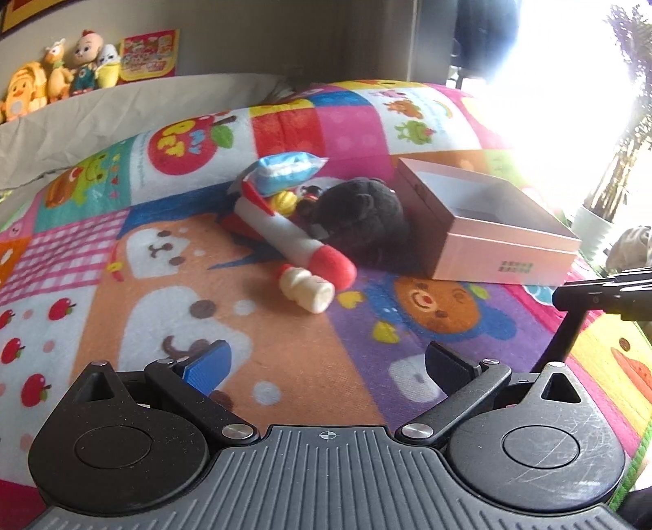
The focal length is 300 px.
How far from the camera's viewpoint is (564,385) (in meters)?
0.071

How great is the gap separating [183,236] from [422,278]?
10.26 inches

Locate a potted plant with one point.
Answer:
(599, 212)

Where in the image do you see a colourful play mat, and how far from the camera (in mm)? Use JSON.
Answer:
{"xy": [285, 334], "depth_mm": 214}

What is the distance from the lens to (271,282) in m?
0.263

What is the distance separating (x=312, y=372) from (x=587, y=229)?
73.35 inches

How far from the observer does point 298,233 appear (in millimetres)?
278

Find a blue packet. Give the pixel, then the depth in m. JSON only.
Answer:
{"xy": [289, 169], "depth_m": 0.315}

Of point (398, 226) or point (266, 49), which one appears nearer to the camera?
point (398, 226)

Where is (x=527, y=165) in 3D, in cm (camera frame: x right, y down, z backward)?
(42.5, -21.8, -51.7)

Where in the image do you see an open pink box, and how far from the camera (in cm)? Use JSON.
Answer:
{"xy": [489, 228], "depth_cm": 25.7}

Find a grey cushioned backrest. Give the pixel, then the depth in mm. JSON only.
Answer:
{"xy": [122, 110], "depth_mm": 770}

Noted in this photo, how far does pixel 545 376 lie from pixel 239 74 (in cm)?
111.5

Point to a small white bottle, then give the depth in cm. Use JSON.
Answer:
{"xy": [306, 288], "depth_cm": 22.4}

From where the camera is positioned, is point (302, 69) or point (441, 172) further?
point (302, 69)

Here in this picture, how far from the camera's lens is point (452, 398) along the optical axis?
74mm

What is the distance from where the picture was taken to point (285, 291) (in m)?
0.235

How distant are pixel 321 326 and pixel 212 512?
0.189m

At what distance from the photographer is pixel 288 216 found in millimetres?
344

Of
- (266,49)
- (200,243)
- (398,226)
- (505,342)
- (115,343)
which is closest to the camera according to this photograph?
(115,343)

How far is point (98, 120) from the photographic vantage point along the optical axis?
0.748m

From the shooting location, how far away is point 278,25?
36.10 inches

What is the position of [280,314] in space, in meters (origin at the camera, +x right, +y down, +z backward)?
(-0.036, 0.035, -0.231)
